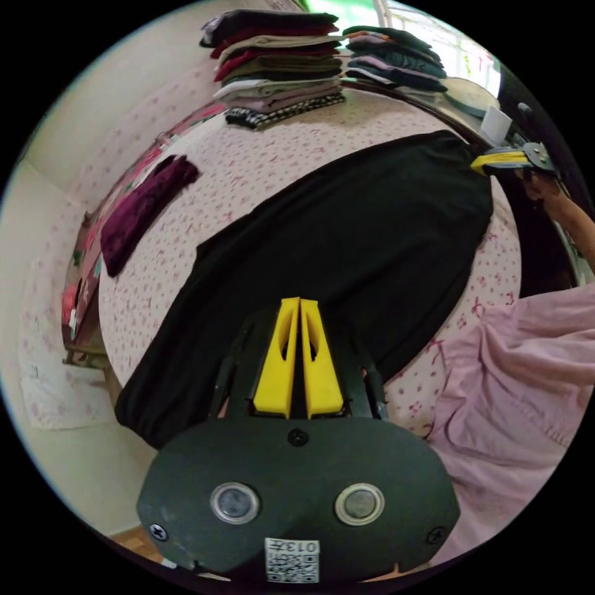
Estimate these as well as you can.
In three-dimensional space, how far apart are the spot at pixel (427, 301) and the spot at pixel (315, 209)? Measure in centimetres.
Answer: I get 24.2 cm.
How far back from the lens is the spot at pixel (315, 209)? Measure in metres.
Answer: I'd estimate 0.290 m.
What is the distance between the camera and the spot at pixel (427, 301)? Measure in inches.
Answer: It's roughly 8.7 in from the lens.
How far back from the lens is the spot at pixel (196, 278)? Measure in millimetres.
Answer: I'd estimate 294 mm.
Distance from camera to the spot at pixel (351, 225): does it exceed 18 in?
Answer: No
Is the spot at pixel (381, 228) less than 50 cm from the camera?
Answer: Yes
